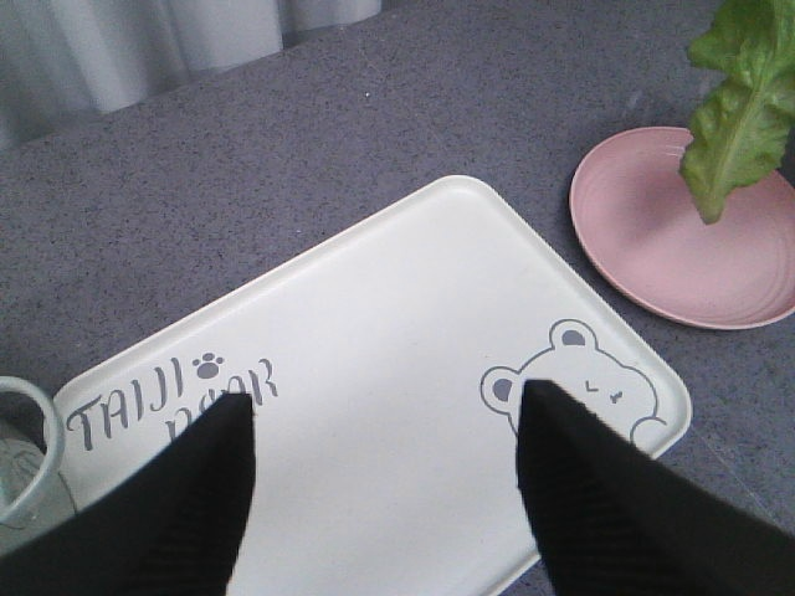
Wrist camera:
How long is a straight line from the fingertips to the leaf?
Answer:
Approximately 14.5 in.
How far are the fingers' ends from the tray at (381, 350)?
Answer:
Approximately 12.6 in.
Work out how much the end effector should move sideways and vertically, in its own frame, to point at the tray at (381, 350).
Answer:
0.2 in to the right, 5.6 in down.
